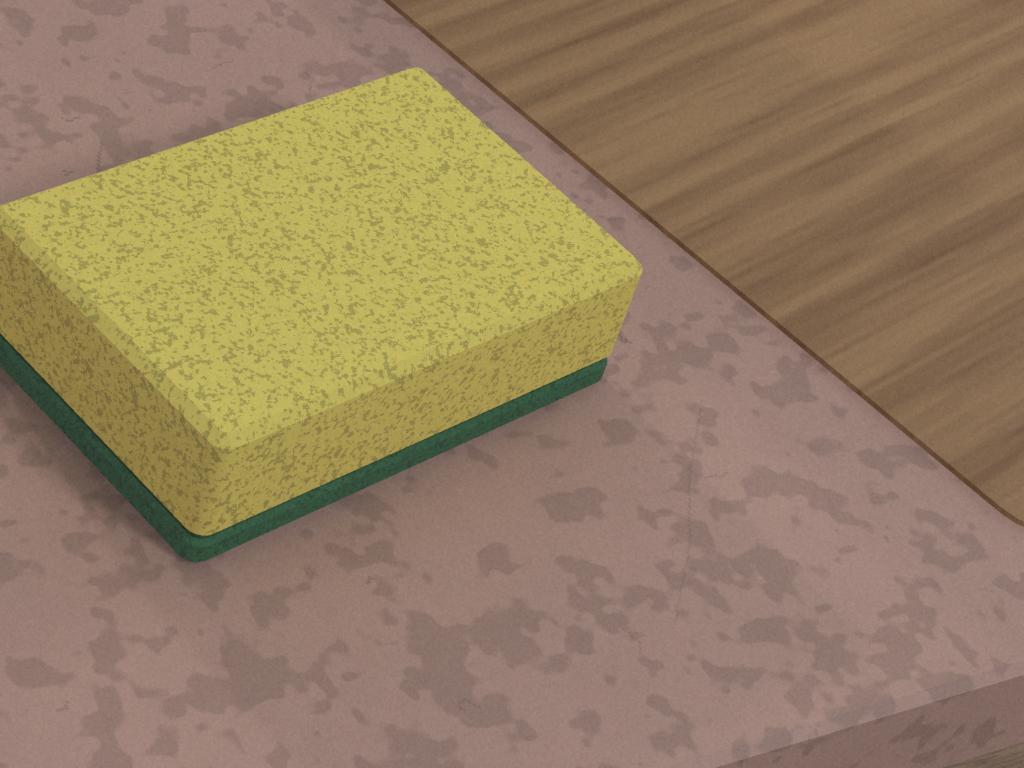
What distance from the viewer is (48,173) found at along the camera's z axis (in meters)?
0.580

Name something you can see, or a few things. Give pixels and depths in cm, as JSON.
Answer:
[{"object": "sponge", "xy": [303, 306], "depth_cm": 52.2}]

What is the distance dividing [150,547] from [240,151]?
8.4cm

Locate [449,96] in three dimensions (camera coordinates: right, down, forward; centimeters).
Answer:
(-1.3, -5.9, 58.1)

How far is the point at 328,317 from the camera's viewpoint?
1.710ft

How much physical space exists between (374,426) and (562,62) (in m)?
0.160

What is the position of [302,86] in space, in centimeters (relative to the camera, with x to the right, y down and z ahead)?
(-4.6, -6.5, 62.5)

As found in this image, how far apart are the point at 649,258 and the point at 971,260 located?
0.258 ft

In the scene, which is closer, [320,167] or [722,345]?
[320,167]

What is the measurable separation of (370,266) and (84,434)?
62 millimetres

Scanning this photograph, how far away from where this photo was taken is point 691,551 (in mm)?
548

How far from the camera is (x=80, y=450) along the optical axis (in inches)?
20.60

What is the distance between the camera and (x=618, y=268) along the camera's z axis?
1.818 feet

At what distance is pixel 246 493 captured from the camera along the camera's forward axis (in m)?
0.506

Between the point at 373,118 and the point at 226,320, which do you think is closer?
the point at 226,320

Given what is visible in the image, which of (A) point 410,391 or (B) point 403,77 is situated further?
(B) point 403,77

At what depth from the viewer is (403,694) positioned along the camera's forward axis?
0.502 meters

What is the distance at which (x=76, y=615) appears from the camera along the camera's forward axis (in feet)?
1.625
